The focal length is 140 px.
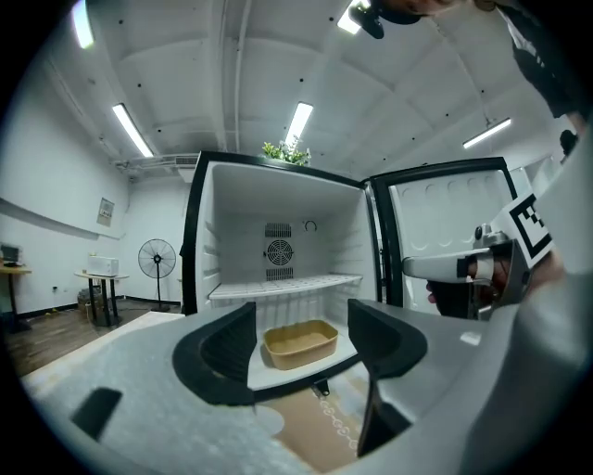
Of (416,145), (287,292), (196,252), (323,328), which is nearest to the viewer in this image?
(196,252)

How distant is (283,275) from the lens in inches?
16.89

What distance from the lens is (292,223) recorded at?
474 mm

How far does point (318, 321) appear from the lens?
35.0cm

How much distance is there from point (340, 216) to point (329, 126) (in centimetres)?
306.5

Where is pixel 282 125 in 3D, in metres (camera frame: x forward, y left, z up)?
(2.337, 0.335, 2.197)

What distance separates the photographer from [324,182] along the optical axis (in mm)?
305

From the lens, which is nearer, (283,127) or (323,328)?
(323,328)

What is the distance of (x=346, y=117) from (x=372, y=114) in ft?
1.723

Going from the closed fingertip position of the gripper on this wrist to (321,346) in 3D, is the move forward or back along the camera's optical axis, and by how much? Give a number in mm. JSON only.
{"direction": "forward", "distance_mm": 137}

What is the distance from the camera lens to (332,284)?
0.306m

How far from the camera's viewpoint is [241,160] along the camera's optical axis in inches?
9.09

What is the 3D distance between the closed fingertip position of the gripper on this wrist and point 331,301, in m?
0.393

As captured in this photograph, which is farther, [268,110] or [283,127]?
[283,127]

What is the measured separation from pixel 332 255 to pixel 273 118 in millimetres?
2893

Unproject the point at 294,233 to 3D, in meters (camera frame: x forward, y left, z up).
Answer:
(0.469, 0.016, 0.011)

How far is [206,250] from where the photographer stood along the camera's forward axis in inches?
8.07

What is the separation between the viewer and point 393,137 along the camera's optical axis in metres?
2.590

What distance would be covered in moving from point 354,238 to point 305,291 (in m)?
0.234

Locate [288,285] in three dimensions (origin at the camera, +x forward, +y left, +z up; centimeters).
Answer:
(32.2, 2.5, -11.6)

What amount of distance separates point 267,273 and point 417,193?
45.7 centimetres

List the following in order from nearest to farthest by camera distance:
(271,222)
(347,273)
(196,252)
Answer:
(196,252), (347,273), (271,222)

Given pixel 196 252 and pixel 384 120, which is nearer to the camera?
pixel 196 252

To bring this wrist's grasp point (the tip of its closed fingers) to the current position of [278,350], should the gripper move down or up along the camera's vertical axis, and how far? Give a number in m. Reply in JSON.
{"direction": "down", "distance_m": 0.213}

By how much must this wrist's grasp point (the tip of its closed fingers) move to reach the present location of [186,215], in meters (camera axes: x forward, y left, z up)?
(0.069, 0.180, 0.085)

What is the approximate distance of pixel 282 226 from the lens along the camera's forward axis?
1.498 feet

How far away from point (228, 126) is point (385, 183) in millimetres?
3025
